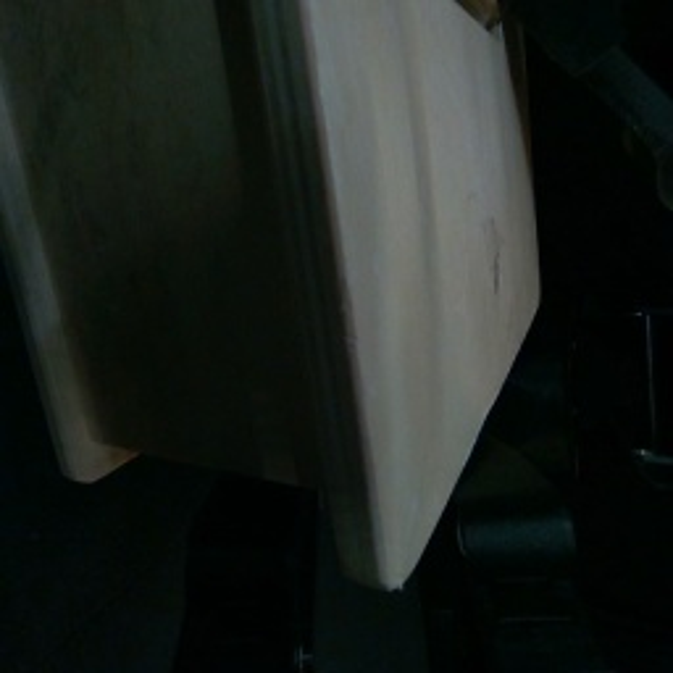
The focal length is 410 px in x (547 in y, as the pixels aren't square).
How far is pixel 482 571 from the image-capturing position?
0.231ft

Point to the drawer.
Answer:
(421, 264)

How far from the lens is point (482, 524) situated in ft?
0.23
